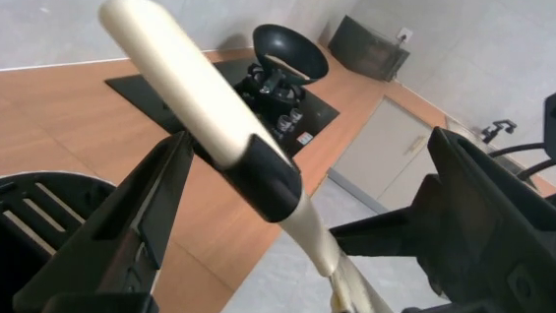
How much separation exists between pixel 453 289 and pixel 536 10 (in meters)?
1.980

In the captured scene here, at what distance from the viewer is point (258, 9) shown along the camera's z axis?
1.158m

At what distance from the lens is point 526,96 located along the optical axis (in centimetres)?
165.6

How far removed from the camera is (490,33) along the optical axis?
1.659 metres

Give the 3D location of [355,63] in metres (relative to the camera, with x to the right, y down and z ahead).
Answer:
(0.412, -0.495, 1.688)

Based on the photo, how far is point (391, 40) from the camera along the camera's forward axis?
1725 mm

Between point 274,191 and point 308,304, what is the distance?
60.28 inches

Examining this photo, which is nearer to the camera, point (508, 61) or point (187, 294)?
point (187, 294)

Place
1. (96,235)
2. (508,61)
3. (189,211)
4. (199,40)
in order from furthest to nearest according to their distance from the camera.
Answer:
(508,61) > (199,40) > (189,211) > (96,235)

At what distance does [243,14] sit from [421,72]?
1.257 m

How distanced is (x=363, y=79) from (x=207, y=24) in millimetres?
1000

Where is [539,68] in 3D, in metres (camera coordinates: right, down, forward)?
(1.351, -0.455, 1.592)

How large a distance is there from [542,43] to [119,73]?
1.923 metres

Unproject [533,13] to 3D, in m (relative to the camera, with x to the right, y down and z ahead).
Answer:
(1.279, -0.716, 1.540)

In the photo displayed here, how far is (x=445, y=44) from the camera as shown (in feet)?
5.855

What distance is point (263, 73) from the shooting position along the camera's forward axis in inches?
36.34

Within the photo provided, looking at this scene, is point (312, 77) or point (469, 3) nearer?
point (312, 77)

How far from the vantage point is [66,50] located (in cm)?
68.2

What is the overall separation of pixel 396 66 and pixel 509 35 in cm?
57.9

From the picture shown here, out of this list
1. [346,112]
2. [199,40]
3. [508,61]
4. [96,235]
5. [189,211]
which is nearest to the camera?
[96,235]

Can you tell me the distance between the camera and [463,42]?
1734 millimetres

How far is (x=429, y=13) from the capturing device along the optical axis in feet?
5.844

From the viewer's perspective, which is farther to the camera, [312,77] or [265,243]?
[312,77]
